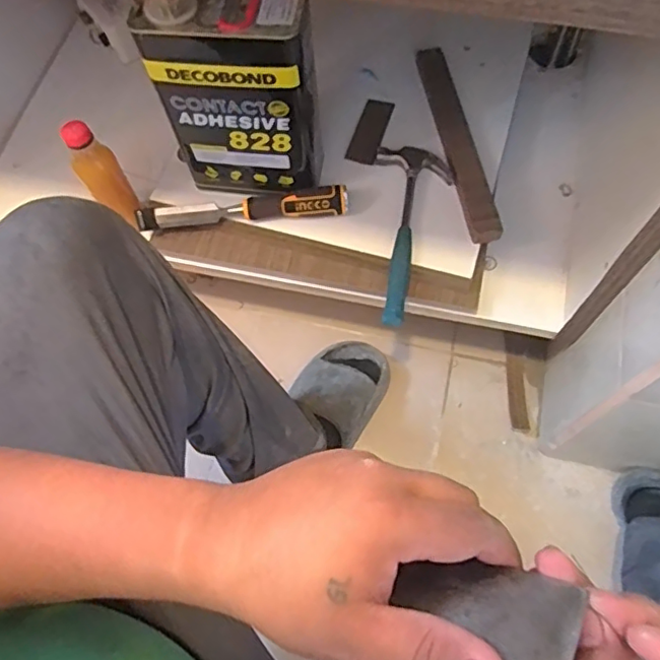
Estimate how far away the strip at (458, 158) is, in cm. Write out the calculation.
Edge pixels: (428, 48), (489, 242)
Real size ≈ 27.3 cm
Size in pixels = sqrt((489 - 428)^2 + (242 - 48)^2) = 203 px
Focal length ≈ 570 px
Distance from the camera = focal length * real size / size in pixels = 570 * 27.3 / 203 = 76.7 cm
